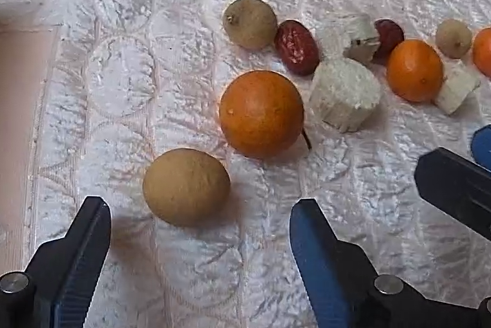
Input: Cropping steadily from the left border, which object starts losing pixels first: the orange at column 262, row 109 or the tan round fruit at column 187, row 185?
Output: The tan round fruit
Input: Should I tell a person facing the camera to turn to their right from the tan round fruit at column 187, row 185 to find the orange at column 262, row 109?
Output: No
